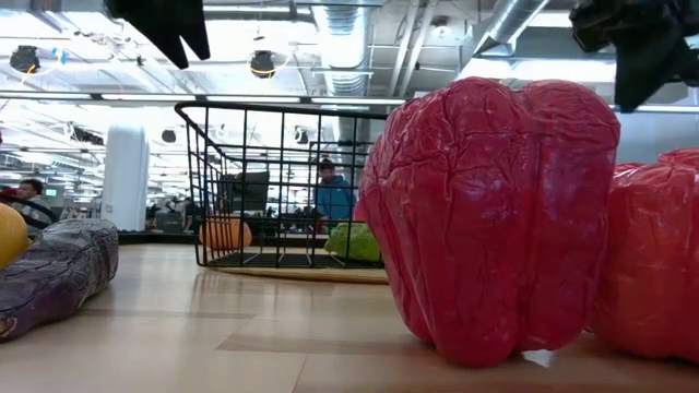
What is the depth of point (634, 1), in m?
0.334
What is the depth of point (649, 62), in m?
0.339
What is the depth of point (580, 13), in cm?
40.0
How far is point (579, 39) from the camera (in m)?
0.425
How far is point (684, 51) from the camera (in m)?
0.352
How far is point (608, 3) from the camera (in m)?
0.385
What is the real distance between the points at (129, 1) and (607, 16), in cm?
52.3
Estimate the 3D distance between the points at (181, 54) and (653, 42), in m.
0.490
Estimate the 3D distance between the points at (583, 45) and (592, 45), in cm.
1.0
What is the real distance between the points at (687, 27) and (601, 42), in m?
0.078
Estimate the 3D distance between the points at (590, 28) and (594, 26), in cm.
0.5
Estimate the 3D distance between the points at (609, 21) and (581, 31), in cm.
2.7
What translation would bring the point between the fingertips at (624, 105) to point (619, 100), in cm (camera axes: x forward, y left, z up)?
-0.8, 1.0, 0.2
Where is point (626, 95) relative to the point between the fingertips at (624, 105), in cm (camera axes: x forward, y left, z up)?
-1.3, 0.8, 0.7
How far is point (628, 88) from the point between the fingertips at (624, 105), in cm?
2.0
